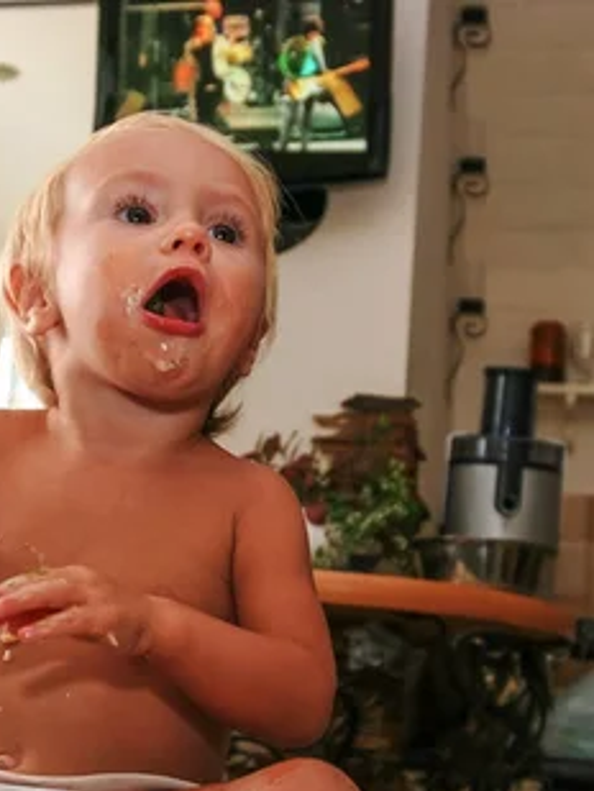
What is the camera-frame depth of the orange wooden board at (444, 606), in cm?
181.2
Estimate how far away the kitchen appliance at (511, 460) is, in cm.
240.8
